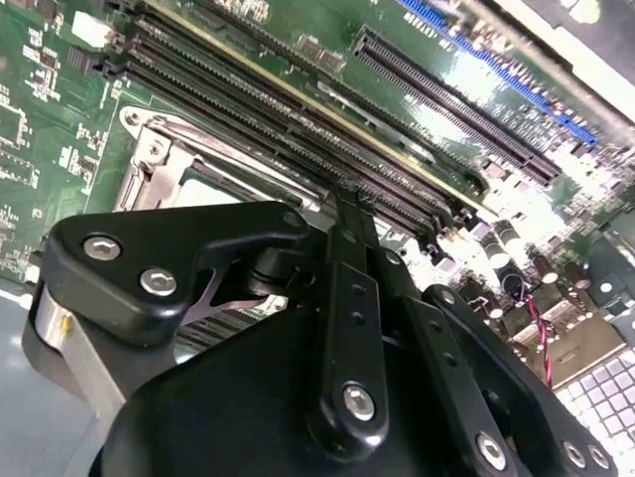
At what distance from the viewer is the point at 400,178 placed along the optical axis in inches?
6.19

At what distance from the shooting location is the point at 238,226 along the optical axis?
3.91 inches

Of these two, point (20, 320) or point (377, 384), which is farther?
point (20, 320)

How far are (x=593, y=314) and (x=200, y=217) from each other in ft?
0.575

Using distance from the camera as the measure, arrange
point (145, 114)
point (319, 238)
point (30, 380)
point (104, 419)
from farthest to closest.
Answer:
point (30, 380)
point (145, 114)
point (319, 238)
point (104, 419)

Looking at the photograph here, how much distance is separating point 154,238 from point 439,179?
10.6 cm

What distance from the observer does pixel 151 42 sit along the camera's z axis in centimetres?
13.0

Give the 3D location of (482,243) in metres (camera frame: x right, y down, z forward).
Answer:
(0.074, 0.003, 0.175)

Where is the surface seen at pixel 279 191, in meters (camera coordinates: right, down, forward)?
(-0.015, -0.018, 0.162)

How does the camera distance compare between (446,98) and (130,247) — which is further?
(446,98)

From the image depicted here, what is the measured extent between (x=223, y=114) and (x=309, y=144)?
0.109 feet

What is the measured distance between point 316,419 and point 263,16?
0.400 ft

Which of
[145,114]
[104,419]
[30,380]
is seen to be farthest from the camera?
[30,380]

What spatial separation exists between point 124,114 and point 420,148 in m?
0.113

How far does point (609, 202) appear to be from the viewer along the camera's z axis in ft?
0.529

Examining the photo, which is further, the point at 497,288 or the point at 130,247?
the point at 497,288

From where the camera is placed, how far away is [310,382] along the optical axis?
0.225 feet

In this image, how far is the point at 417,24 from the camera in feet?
0.418

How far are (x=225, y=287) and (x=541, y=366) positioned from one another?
0.523 ft

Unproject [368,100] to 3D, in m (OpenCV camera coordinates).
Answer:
(0.019, -0.049, 0.141)

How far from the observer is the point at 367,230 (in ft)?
0.439

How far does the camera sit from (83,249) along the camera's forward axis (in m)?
0.071

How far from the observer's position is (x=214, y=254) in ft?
0.296
